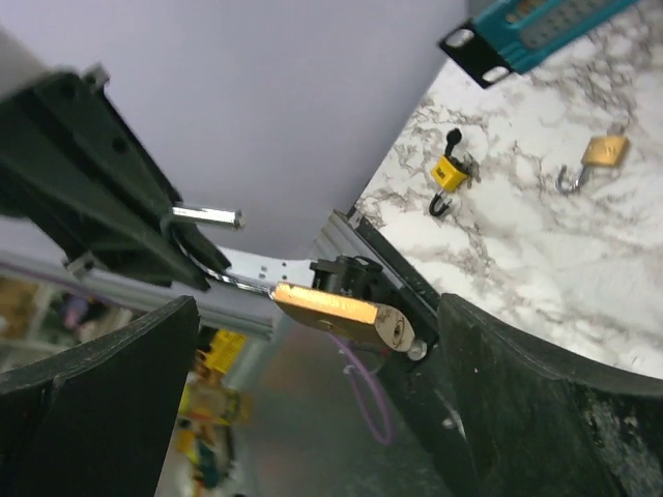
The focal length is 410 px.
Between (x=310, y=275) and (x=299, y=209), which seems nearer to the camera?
(x=310, y=275)

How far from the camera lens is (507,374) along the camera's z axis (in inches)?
3.69

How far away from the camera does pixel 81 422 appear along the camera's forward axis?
0.262 ft

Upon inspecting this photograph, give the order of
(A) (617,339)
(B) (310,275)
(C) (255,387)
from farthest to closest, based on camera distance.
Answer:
(C) (255,387)
(B) (310,275)
(A) (617,339)

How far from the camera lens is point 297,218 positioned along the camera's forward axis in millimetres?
813

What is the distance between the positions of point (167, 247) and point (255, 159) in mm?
559

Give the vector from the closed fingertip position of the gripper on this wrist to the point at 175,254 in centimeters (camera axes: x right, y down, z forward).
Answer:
(-7.0, -1.8, 4.5)

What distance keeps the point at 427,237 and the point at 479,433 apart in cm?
50.8

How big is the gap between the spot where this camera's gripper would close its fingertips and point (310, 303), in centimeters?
2.4

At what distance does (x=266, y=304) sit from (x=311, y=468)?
345mm

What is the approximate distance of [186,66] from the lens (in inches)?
24.34

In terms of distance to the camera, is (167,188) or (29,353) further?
(29,353)

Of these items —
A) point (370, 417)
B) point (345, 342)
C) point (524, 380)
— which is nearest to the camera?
point (524, 380)

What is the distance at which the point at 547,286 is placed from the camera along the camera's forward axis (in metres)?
0.437

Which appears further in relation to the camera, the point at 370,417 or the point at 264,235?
the point at 264,235

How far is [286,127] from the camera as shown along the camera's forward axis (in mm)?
719

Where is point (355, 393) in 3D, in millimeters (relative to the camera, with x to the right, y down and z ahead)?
(32, 215, 611)

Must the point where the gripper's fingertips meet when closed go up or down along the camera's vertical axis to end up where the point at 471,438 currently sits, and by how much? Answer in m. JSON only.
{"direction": "down", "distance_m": 0.035}

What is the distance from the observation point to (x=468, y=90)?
0.638m

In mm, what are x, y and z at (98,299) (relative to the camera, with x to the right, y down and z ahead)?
(-408, 85, 700)

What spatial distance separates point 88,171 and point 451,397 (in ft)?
1.443

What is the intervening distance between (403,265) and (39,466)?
57.7cm

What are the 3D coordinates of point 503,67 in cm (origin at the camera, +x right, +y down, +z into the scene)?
(8.9, -9.6, 21.0)

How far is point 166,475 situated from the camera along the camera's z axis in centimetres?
245.5

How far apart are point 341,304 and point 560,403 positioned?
102 mm

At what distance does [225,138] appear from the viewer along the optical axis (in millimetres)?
689

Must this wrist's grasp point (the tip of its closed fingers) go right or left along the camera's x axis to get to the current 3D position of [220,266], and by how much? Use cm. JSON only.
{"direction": "left", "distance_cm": 5.0}
